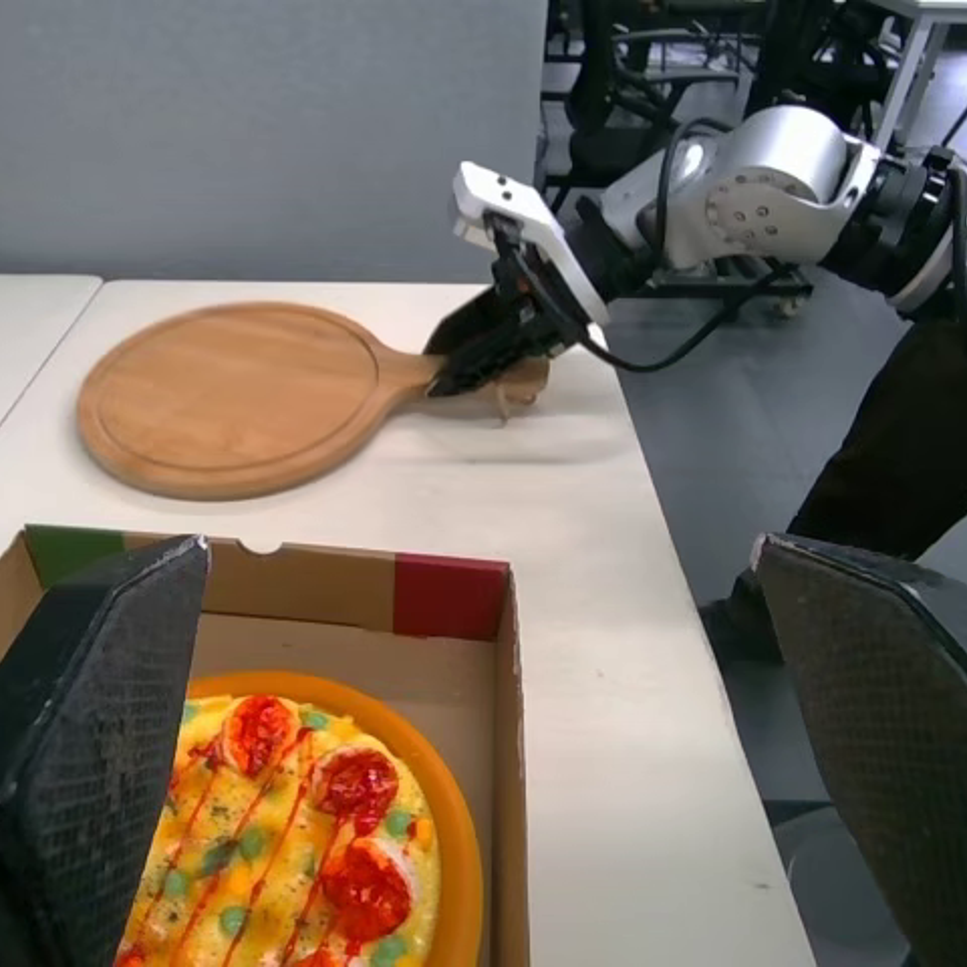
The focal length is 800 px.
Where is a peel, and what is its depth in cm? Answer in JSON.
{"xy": [250, 393], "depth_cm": 48.8}
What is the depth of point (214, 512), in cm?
41.8
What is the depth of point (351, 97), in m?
0.586
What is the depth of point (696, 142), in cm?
39.8
